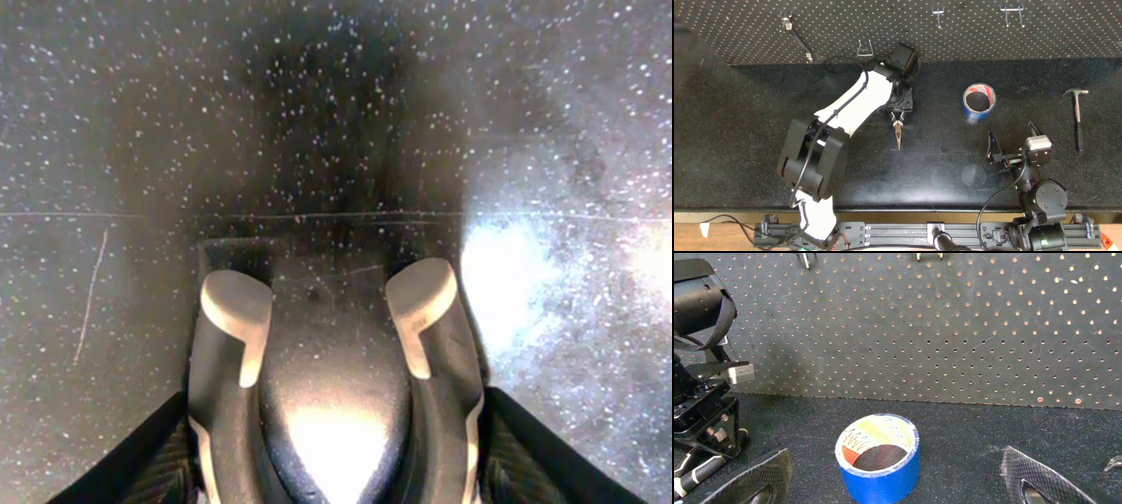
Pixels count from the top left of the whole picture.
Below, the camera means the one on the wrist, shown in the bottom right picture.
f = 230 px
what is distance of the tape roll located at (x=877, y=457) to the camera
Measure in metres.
0.290
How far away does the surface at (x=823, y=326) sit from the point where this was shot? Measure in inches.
14.0
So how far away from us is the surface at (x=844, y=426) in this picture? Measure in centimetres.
34.3
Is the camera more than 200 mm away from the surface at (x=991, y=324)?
Yes.
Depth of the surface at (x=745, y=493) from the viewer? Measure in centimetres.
6.9
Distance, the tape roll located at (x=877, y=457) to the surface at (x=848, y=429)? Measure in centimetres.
6.0
